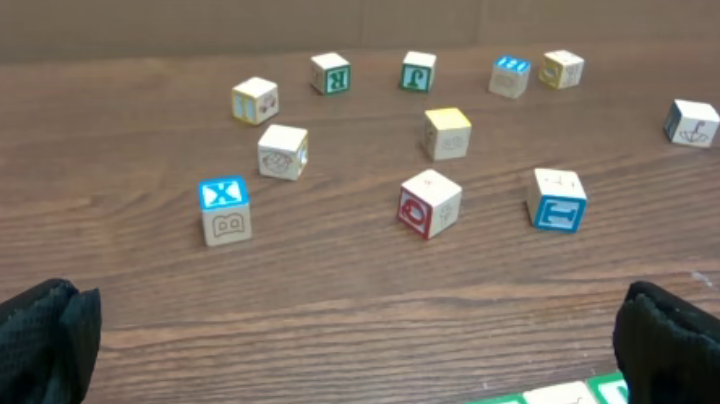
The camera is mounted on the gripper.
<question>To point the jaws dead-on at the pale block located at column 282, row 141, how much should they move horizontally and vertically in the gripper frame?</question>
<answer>41mm to the left, 113mm down.</answer>
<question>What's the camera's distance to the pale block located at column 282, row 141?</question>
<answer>Roughly 394mm.</answer>
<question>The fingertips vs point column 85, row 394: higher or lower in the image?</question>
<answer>Higher.</answer>
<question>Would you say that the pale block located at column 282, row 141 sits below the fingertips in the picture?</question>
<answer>No.</answer>
